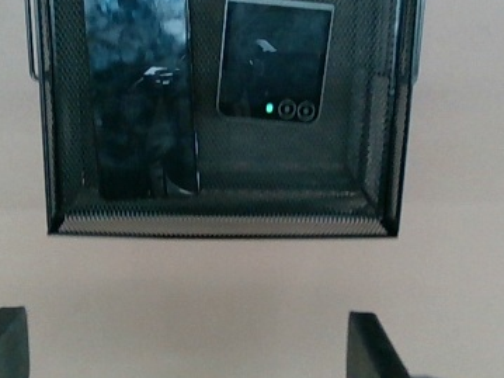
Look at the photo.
Measure the sideways offset of the phone at (135, 10) from the jaws. Give it in centimetres. -> left by 5.0 centimeters
What depth would a depth sensor at the camera report for the phone at (135, 10)? Give it in centimetres. -> 36.8 centimeters
vertical offset, wrist-cam image, gripper line to the phone at (135, 10)
Give it in centimetres. -> up by 11.2 centimeters
